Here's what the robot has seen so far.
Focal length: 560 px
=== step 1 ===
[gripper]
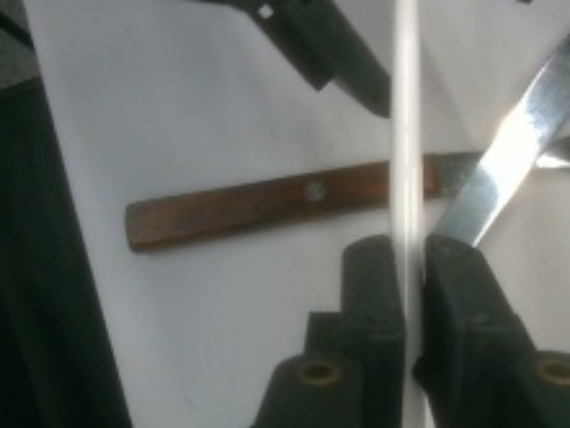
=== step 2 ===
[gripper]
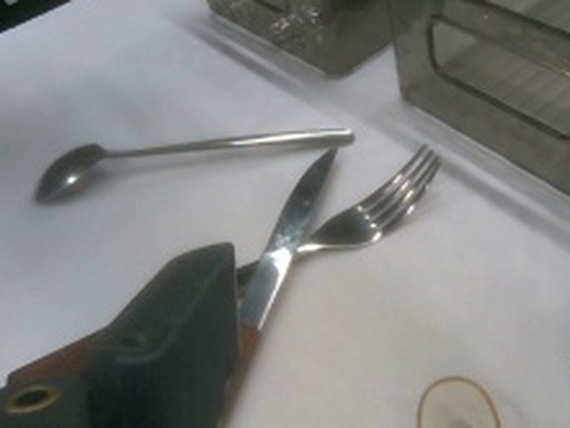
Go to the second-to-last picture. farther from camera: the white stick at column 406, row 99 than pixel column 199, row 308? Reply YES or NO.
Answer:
NO
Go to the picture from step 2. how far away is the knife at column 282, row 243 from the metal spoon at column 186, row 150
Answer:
94 millimetres
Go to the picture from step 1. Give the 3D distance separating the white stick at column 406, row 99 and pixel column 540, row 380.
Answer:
53 millimetres
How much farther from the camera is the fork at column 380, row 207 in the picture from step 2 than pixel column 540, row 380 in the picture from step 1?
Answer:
193 millimetres
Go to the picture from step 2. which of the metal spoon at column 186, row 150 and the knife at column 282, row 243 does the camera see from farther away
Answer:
the metal spoon
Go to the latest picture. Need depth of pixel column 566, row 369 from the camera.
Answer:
184 millimetres
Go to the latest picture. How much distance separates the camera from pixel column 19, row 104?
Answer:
403 millimetres
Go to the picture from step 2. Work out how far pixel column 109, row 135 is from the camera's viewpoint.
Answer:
353 millimetres
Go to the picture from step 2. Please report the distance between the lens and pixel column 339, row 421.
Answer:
195 millimetres
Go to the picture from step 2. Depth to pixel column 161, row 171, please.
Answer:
318 millimetres
